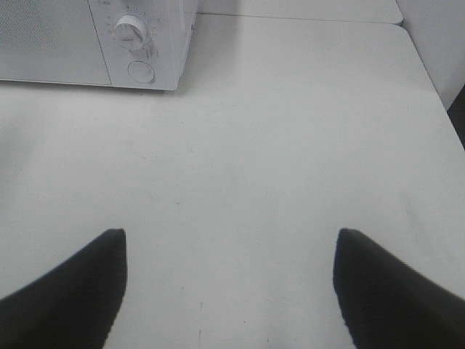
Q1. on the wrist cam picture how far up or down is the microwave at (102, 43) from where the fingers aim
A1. up by 46mm

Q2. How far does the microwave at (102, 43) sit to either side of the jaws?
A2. left by 157mm

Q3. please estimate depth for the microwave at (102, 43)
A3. roughly 465mm

